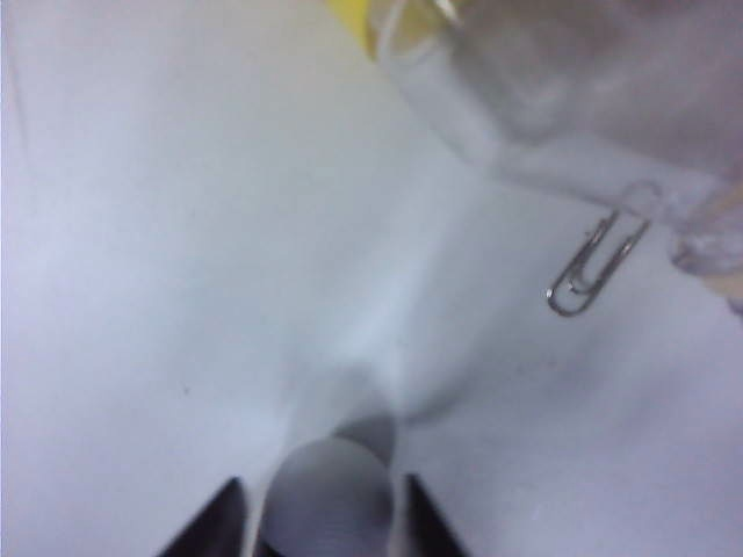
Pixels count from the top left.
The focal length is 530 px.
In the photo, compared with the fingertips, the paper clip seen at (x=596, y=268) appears higher.
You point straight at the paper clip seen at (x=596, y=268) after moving 5 cm to the right and 3 cm up.
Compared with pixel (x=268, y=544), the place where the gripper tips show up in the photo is higher.
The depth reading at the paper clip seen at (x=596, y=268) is 11 cm.
